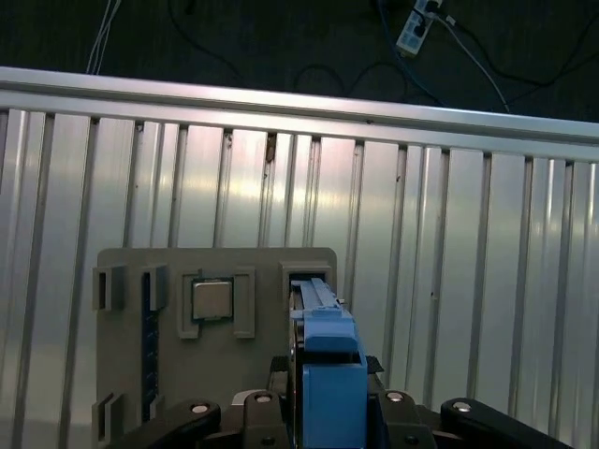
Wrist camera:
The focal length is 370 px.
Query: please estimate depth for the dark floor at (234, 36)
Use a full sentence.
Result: The distance between the lens and the dark floor at (234, 36) is 119.0 cm.
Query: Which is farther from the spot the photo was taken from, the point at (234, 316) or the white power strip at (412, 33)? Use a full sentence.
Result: Of the point at (234, 316) and the white power strip at (412, 33), the one with the larger depth is the white power strip at (412, 33).
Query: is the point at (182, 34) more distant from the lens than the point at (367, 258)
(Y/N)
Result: Y
